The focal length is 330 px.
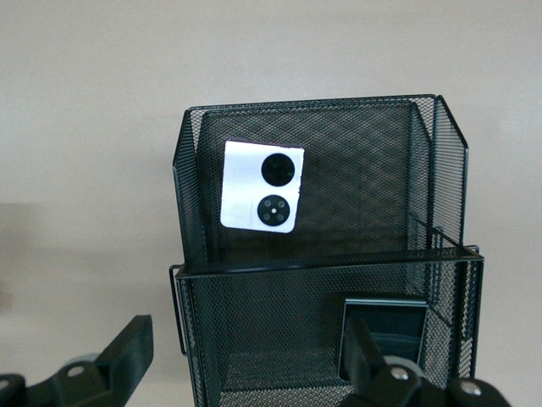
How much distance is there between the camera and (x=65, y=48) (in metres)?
0.366

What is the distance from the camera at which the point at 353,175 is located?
1.295ft

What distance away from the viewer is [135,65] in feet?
1.213

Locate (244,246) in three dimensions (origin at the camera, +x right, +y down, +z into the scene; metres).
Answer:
(-0.036, 0.052, 0.413)

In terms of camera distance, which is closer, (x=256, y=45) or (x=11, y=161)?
(x=256, y=45)

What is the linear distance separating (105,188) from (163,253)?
106 mm

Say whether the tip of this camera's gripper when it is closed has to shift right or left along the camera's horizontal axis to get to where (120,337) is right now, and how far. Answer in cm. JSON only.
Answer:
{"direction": "left", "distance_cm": 4.9}

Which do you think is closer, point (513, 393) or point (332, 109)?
point (332, 109)

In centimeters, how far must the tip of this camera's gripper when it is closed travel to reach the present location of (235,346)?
31.1

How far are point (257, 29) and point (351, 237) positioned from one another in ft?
0.880

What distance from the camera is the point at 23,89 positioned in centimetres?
37.4

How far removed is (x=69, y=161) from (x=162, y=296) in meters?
0.202

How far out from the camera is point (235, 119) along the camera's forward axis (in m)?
0.379

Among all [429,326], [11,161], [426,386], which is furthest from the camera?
[11,161]

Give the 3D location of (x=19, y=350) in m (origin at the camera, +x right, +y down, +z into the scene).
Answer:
(-0.348, 0.199, 0.445)

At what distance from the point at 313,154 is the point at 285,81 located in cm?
8.9

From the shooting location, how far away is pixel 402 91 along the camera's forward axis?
378 millimetres

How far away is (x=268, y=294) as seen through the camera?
1.396ft

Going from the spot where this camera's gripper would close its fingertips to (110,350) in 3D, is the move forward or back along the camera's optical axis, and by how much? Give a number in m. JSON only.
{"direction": "back", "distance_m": 0.045}

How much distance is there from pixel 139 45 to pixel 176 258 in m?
0.254

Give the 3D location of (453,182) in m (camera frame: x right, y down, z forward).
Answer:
(0.162, -0.020, 0.293)

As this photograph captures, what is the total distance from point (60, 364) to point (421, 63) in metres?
0.606

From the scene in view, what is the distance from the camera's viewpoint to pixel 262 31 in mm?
364

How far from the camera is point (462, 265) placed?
0.928 ft

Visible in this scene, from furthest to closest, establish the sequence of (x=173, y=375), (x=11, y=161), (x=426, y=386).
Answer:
1. (x=173, y=375)
2. (x=11, y=161)
3. (x=426, y=386)

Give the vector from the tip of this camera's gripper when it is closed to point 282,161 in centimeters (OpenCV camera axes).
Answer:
(2.0, -10.1, 14.7)

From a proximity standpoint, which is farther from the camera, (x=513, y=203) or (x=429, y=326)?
(x=513, y=203)
